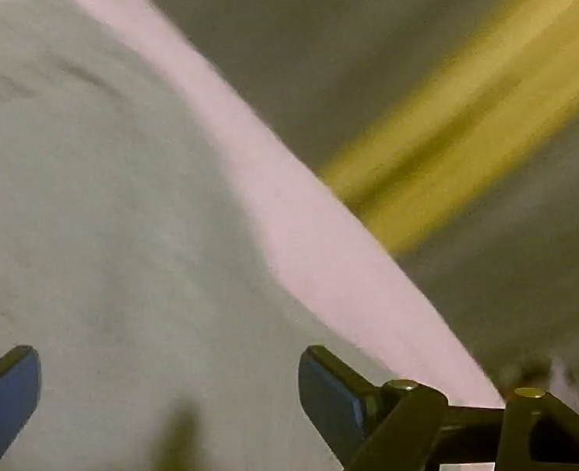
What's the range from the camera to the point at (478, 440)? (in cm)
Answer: Looks like 9.2cm.
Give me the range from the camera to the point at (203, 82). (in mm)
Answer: It's roughly 427mm from the lens.
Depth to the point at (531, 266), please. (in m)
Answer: 1.194m.
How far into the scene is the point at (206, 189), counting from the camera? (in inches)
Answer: Somewhere near 13.8in.
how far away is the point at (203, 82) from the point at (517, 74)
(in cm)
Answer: approx 80.2cm
